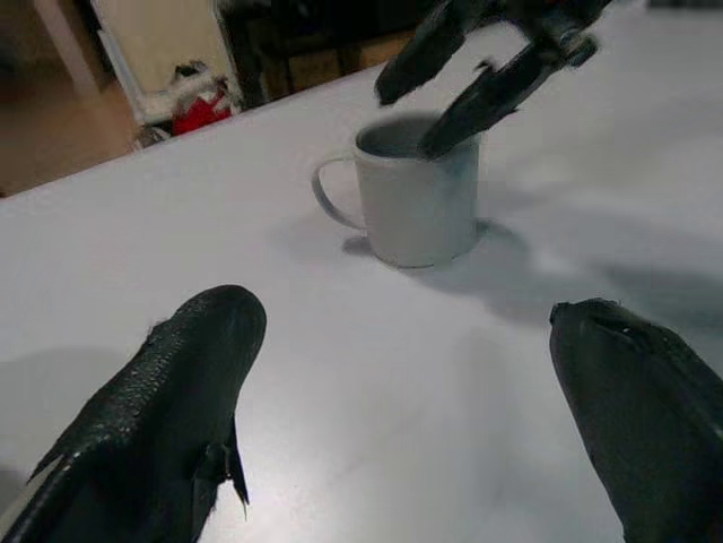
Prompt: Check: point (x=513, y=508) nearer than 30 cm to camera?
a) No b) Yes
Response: b

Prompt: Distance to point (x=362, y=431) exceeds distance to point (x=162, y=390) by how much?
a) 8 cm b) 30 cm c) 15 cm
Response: c

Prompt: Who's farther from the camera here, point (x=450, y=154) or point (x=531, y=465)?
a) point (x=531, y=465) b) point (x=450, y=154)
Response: b

